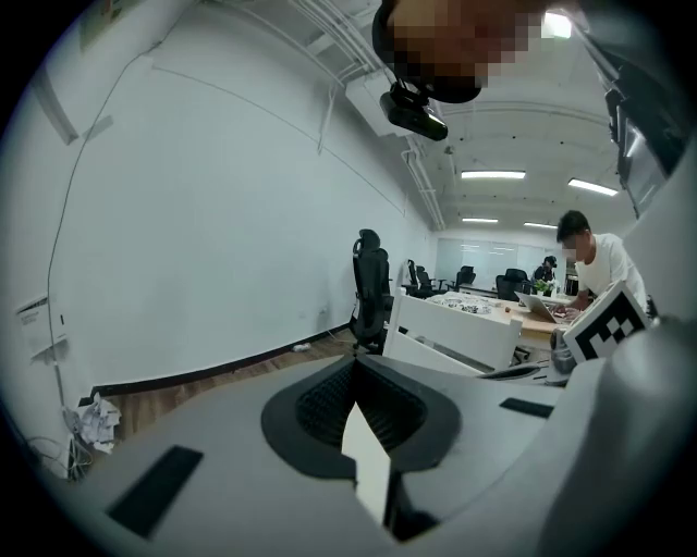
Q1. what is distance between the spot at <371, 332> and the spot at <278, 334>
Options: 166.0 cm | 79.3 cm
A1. 79.3 cm

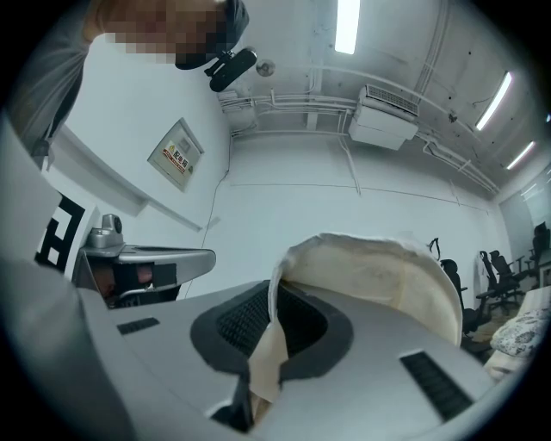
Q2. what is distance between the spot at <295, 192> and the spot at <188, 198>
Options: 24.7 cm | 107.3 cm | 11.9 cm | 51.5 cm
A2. 107.3 cm

